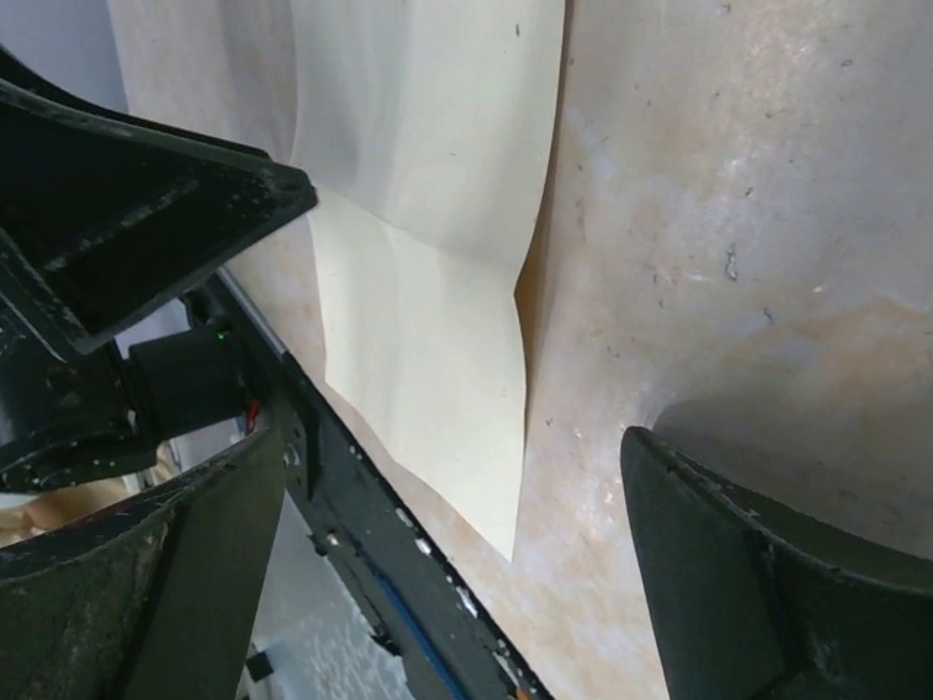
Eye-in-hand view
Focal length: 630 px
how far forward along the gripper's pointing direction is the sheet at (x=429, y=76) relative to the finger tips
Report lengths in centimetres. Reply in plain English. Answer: About 9.4 centimeters.
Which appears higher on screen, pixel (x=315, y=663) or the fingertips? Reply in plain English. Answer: The fingertips are higher in the image.
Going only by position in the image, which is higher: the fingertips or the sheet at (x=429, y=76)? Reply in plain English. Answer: In the image, the sheet at (x=429, y=76) appears higher than the fingertips.
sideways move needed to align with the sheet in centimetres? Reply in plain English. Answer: It's 0.7 centimeters left.
